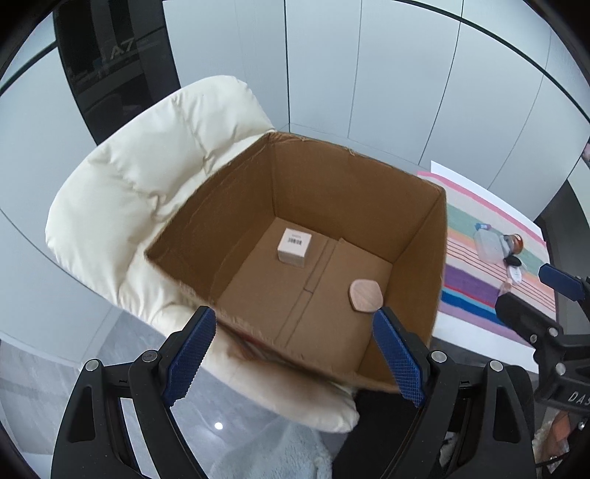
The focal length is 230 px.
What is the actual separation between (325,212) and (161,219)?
30.8 centimetres

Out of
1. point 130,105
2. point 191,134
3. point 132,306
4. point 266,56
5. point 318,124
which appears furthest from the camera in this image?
point 318,124

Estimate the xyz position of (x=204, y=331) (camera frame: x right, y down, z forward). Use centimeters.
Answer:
(-4.2, 3.9, 9.7)

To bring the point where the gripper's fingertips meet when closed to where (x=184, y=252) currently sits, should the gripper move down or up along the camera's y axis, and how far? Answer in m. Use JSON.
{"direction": "up", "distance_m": 0.030}

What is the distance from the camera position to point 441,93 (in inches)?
28.73

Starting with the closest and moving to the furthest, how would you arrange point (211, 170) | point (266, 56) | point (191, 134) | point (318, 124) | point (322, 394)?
point (322, 394) < point (191, 134) < point (211, 170) < point (266, 56) < point (318, 124)

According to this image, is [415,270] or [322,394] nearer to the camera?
[322,394]

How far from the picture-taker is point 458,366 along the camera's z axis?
63 millimetres

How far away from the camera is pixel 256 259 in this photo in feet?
1.48

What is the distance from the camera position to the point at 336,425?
212 millimetres

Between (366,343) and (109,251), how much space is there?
436 mm

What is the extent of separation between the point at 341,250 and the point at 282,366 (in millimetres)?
267

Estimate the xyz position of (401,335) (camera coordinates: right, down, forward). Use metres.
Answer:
(0.047, 0.037, 0.084)

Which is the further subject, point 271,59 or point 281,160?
point 271,59

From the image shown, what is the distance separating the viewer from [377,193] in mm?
333

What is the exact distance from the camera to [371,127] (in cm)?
112.4

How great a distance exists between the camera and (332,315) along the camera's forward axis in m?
0.39

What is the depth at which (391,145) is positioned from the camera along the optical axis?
3.758 ft

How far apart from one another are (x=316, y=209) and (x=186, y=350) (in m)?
0.38

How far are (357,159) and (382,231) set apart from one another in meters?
0.15

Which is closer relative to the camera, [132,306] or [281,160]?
[132,306]

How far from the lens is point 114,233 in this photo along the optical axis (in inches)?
10.00

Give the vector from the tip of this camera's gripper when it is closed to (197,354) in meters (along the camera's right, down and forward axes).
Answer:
(-0.042, 0.012, -0.045)

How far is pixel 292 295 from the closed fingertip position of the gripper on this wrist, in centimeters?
28.2

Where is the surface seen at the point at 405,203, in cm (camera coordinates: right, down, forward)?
(17.4, -7.1, 31.9)

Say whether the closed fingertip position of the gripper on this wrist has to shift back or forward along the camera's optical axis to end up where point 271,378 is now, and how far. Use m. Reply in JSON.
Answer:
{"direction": "forward", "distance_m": 0.112}

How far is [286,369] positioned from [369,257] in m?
0.28
